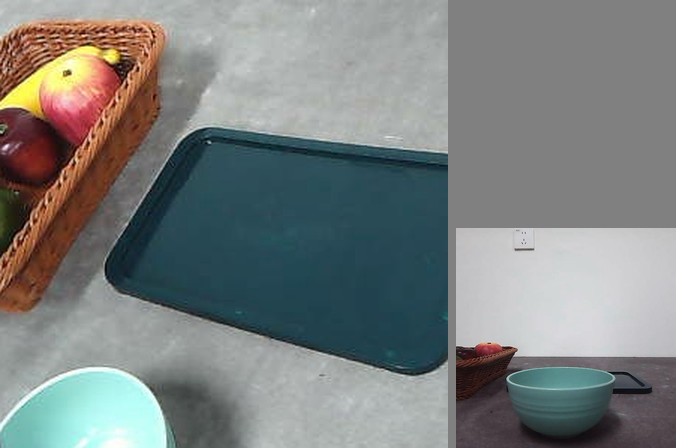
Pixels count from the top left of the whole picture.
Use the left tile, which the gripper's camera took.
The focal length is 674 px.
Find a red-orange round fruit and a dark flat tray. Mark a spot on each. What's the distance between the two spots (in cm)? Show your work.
Red-orange round fruit: pixel (78, 93), depth ~ 54.4 cm
Dark flat tray: pixel (318, 243), depth ~ 46.6 cm
Difference across the image ~ 22.3 cm
Depth difference = 54.4 - 46.6 = 7.8 cm
Total distance = sqrt(difference across the image**2 + depth difference**2) = sqrt(22.3**2 + 7.8**2) = 23.6 cm
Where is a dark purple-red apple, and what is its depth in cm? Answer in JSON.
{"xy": [21, 144], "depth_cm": 54.6}
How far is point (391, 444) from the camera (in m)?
0.376
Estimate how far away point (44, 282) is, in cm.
52.8
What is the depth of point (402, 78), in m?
0.528
